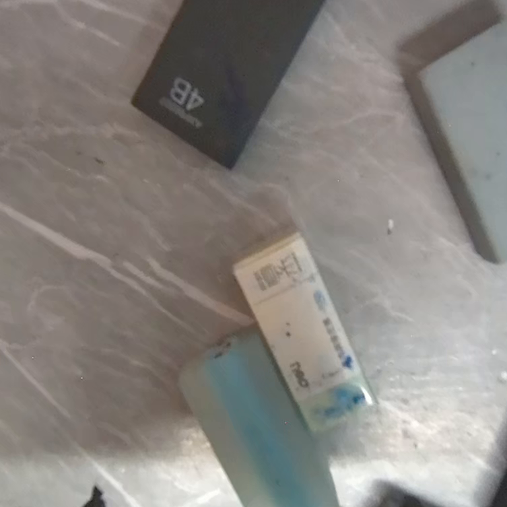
- Do you know how wide the small printed box seen at (280, 278) is, in inches? Leave out the unit.
= 0.7
- real length of the small printed box seen at (280, 278), in inches? Leave out the unit.
= 1.6
- Between the small printed box seen at (280, 278) and the pale blue eraser seen at (271, 457), how far is it, in inches? Leave out the unit.
= 1.6
